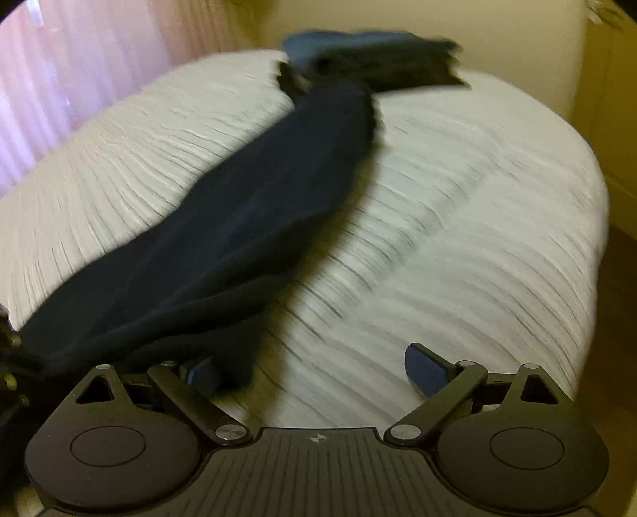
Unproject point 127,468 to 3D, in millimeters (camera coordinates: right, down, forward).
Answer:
(-38, 39, 41)

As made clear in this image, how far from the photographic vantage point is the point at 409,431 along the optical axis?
0.180ft

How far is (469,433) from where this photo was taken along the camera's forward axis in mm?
51

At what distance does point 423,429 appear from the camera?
0.181 feet

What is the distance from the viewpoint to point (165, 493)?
39 millimetres

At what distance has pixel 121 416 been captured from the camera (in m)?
0.052

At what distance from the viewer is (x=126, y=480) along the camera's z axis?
0.038 metres

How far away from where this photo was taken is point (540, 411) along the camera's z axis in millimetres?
52

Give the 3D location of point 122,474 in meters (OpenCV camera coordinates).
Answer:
(-0.039, 0.039, 0.039)

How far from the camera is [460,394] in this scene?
0.068 meters

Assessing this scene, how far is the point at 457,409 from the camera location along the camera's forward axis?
0.210 ft
